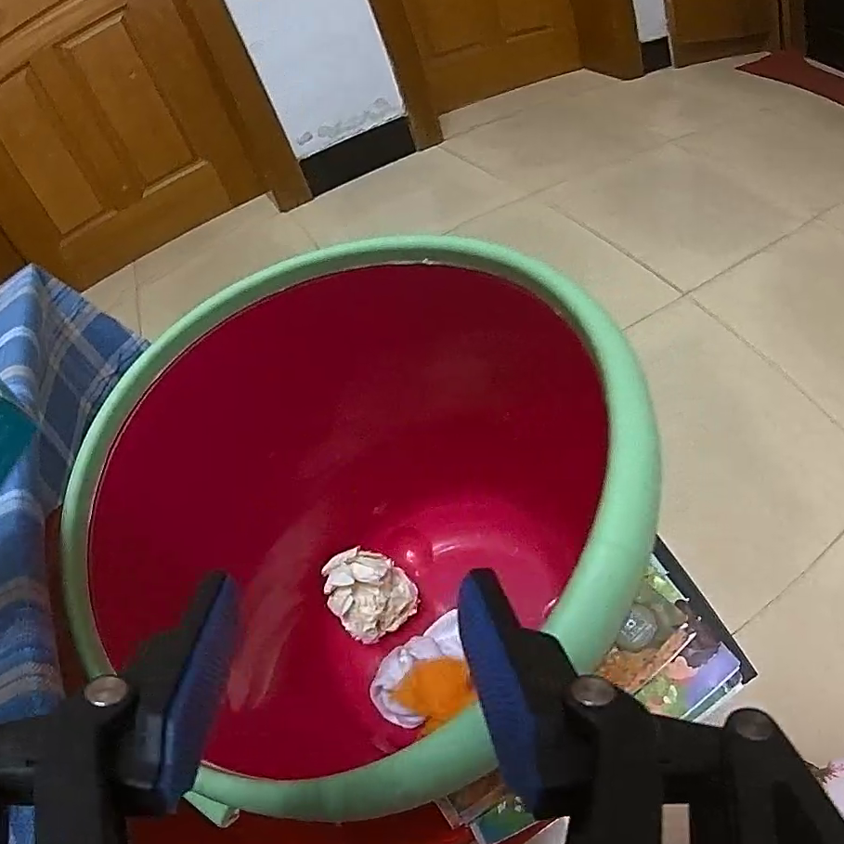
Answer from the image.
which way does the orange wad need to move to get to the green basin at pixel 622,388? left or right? Right
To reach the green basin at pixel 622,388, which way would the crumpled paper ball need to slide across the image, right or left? Right
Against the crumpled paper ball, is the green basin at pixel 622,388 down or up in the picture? Up
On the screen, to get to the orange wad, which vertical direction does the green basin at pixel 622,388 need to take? Down
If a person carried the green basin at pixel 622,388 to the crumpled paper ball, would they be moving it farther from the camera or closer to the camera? Farther
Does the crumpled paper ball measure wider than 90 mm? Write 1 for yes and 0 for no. 0
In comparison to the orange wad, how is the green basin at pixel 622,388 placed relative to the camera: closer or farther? Closer
